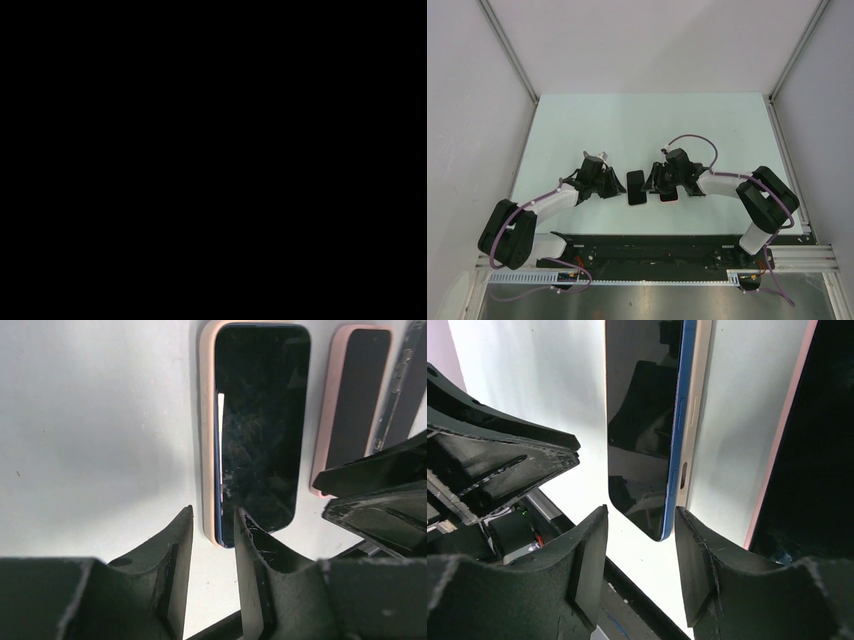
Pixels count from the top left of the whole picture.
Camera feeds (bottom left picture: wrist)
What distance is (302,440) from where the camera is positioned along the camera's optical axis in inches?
8.09

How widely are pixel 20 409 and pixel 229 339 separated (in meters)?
0.106

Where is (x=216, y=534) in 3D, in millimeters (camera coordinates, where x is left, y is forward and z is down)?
(0, 191, 38)

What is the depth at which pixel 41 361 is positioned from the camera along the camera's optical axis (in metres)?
0.107

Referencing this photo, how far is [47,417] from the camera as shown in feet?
0.376

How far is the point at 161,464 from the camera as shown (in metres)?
0.156

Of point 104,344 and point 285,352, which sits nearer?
point 104,344

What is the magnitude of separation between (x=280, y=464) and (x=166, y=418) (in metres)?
0.095

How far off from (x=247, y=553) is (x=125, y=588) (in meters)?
0.047

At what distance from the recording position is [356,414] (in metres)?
0.239

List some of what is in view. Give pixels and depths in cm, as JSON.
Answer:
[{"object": "phone", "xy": [260, 420], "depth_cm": 17.3}, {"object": "bench", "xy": [86, 420], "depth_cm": 12.4}]

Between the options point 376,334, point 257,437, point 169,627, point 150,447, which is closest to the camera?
point 169,627

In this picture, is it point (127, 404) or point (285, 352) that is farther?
point (285, 352)

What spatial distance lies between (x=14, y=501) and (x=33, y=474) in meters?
0.015

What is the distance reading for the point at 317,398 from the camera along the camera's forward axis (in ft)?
0.708

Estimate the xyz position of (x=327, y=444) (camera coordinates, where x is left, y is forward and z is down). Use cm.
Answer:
(-9.9, 23.0, -3.3)

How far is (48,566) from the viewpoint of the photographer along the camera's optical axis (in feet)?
0.112

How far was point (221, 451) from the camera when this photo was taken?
165mm
